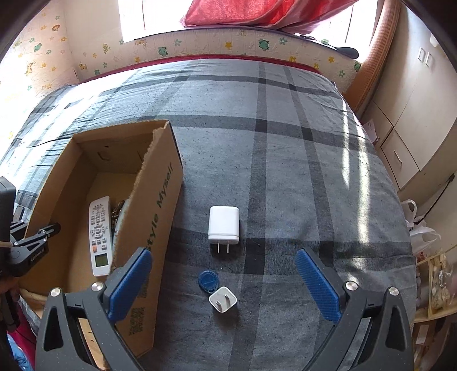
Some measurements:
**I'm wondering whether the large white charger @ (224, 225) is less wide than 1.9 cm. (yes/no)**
No.

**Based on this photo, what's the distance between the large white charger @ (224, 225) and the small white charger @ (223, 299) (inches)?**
Roughly 3.9 in.

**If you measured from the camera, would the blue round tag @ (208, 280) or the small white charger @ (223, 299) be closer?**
the small white charger

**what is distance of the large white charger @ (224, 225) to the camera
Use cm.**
Roughly 23.9 cm from the viewpoint.

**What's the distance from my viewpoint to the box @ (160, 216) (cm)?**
I'd estimate 21.0 cm.

